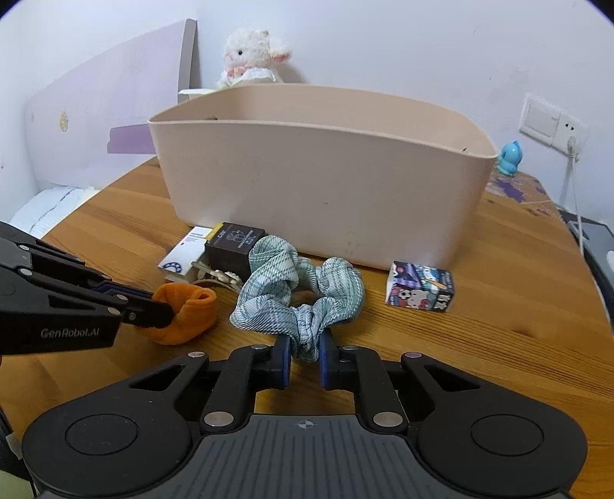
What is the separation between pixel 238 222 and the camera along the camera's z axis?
23.0cm

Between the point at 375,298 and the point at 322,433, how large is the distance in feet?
0.546

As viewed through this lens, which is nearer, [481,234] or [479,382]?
[479,382]

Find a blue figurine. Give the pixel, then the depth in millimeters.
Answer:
(509, 157), 408 millimeters

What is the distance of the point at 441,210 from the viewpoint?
0.168 metres

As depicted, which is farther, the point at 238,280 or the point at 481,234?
the point at 481,234

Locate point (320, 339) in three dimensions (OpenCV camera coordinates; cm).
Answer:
(0.6, 3.1, 12.4)

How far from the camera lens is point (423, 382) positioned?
0.071m

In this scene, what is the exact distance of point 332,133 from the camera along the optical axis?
0.150 m

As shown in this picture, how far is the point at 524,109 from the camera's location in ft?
1.254

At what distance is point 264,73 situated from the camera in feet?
1.483

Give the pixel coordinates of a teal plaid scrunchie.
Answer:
(300, 295)

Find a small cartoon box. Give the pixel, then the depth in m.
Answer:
(420, 288), 0.190 m

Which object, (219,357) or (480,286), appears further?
(480,286)

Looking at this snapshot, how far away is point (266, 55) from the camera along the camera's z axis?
1.446 ft

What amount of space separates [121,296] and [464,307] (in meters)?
0.239

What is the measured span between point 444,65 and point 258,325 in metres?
0.584

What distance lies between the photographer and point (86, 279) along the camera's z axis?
0.140 meters

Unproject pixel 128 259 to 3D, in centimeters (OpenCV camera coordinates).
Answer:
(-17.4, -0.9, 24.0)

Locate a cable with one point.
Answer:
(572, 145)

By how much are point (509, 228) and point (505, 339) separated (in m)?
0.186
